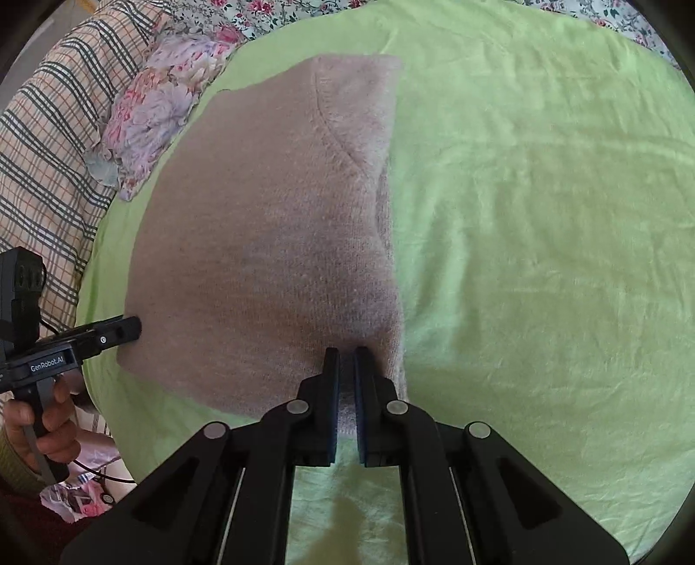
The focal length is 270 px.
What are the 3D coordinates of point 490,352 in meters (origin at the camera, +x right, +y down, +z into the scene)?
(0.069, 0.031, 0.111)

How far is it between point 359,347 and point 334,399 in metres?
0.03

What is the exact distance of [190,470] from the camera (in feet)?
0.17

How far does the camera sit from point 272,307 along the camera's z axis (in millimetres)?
122

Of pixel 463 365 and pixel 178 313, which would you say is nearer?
pixel 463 365

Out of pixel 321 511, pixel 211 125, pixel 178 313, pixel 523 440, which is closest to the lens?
pixel 523 440

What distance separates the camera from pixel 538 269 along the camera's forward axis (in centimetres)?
11.3

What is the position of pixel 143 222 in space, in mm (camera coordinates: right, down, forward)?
(-166, -54, 172)

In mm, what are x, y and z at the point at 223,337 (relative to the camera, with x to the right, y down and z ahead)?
(-63, 26, 128)

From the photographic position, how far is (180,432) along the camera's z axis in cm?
15.9

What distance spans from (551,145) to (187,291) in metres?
0.27

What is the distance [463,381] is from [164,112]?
0.64 metres

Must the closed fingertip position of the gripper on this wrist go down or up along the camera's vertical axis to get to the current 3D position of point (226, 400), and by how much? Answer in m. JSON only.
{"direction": "down", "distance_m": 0.023}

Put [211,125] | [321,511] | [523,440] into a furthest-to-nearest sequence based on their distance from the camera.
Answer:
[211,125] → [321,511] → [523,440]

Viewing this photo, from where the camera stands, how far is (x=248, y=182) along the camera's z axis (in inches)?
5.36

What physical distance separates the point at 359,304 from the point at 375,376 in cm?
3.2

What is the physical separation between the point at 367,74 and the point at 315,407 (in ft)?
0.63

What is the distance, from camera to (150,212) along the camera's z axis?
0.17m

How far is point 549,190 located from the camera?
12.4 centimetres

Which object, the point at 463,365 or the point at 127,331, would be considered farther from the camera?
the point at 127,331

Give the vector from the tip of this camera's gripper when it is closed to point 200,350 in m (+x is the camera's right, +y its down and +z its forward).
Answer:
(-0.081, -0.001, 0.002)

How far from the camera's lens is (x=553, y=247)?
112 mm

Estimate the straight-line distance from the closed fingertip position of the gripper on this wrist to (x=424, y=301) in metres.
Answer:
0.05

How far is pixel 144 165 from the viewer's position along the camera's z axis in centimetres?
38.0

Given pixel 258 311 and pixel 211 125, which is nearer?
pixel 258 311

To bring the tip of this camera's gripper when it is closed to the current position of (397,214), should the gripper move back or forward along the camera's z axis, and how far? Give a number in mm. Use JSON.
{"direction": "forward", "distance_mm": 28}

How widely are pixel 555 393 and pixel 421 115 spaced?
211mm
